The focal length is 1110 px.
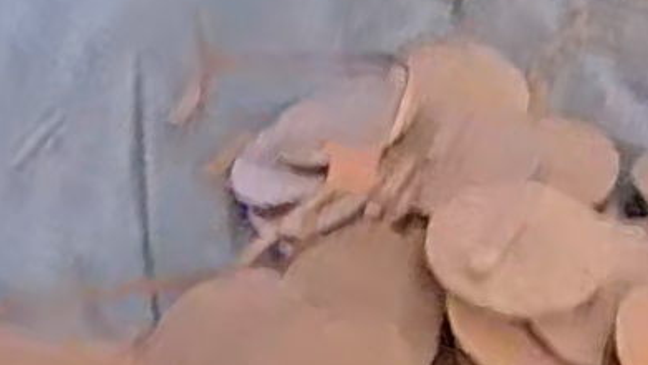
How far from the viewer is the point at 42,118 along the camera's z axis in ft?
4.296

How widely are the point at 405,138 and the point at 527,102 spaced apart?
0.176m

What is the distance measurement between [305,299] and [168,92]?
34.4 cm

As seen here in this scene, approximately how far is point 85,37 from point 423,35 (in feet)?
1.367

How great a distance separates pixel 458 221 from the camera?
101.5 cm

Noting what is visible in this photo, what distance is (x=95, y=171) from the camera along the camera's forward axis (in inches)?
49.35

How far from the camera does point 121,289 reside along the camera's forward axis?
1.111 m

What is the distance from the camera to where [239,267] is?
1.107m

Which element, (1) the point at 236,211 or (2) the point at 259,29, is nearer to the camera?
(1) the point at 236,211

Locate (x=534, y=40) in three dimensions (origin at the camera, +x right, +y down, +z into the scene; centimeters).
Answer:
(25.5, -17.1, 132.9)

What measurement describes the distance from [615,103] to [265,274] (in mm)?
447

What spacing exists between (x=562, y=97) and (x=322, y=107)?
275 mm

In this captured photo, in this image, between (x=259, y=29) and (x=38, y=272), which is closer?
(x=38, y=272)

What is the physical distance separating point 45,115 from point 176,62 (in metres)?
0.162

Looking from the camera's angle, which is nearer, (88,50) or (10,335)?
(10,335)

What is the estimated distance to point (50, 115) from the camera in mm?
1313

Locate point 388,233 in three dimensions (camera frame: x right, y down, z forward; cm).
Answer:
(6.4, 5.0, 110.1)

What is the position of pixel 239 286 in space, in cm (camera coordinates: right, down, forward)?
(-8.2, 10.1, 110.9)

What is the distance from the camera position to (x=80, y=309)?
1108mm

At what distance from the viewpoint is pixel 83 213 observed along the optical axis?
3.998 ft

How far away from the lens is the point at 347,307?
3.640 ft
